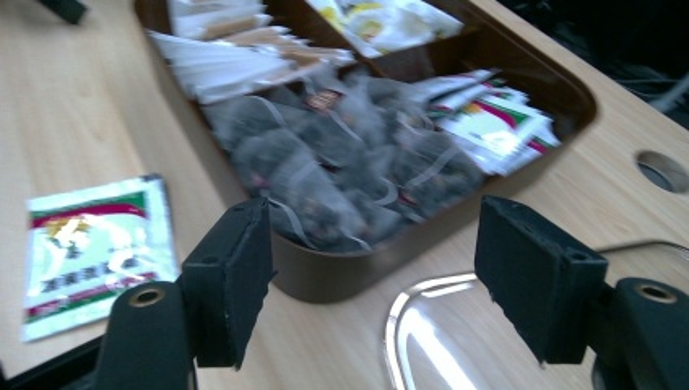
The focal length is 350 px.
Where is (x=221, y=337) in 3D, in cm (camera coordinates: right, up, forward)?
(-2.4, -2.8, 6.9)

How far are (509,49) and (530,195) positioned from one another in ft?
0.400

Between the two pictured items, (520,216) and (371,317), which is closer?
(520,216)

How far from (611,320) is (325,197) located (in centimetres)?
12.7

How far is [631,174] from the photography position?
30.2cm

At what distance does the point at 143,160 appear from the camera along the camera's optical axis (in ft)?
0.773

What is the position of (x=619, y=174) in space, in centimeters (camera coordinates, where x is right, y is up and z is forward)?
(23.7, 1.8, 30.0)

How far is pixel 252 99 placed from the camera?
7.96 inches

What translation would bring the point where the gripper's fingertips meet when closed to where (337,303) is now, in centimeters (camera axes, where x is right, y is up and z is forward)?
(-1.2, -5.2, 8.7)

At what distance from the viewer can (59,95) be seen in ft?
0.845

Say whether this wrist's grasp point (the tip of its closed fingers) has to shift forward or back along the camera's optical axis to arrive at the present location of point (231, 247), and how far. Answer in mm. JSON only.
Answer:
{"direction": "back", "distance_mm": 40}

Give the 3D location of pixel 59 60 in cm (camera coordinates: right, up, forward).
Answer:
(-22.5, 10.7, 27.7)

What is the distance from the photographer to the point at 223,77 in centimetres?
21.6

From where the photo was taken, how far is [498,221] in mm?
89

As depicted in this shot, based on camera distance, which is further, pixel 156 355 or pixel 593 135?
pixel 593 135

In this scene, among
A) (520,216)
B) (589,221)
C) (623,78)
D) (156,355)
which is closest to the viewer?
(156,355)

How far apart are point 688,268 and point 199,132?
0.344 meters

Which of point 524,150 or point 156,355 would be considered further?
point 524,150

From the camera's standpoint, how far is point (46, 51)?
281 mm

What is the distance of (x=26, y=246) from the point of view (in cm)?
19.3

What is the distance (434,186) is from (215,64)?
154mm

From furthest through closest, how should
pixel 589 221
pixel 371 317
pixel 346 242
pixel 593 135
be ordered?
pixel 593 135
pixel 589 221
pixel 371 317
pixel 346 242

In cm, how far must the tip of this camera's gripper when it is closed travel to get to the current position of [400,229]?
6.4

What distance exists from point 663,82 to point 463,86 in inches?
79.02

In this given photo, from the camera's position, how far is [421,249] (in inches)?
8.33

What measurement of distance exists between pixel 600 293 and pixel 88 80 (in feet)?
1.104

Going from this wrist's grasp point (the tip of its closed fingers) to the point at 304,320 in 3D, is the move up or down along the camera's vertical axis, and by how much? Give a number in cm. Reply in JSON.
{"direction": "down", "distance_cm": 6.0}
